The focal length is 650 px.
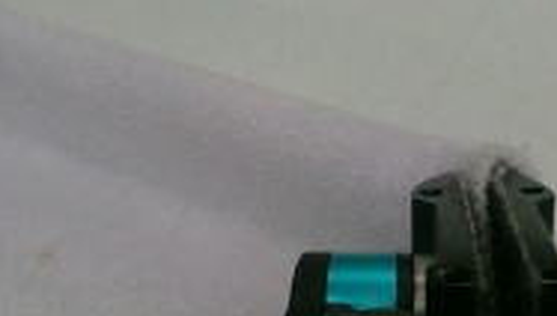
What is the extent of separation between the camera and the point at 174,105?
17.8 cm

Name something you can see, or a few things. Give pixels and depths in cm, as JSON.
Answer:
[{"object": "towel", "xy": [78, 237], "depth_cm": 18.8}]

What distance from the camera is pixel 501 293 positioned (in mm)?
85

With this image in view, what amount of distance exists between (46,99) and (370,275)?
15.0 cm

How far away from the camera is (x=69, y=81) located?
7.88 inches

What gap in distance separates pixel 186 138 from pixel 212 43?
0.057 metres

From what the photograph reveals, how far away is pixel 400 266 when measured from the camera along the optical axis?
0.082 meters

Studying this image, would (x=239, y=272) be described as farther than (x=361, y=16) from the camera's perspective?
No

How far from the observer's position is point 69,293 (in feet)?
0.584

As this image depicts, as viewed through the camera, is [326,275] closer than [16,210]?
Yes

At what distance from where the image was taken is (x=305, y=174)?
0.155 meters

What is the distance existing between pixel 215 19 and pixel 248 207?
8.4 cm

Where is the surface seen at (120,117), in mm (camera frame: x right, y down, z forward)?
(-41, -10, 188)

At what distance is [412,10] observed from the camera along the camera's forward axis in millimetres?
210

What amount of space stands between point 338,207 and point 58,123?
0.311 ft

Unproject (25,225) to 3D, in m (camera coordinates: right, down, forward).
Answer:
(-0.069, 0.019, 0.196)

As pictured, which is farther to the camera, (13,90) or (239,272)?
(13,90)

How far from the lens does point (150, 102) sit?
18.2 centimetres
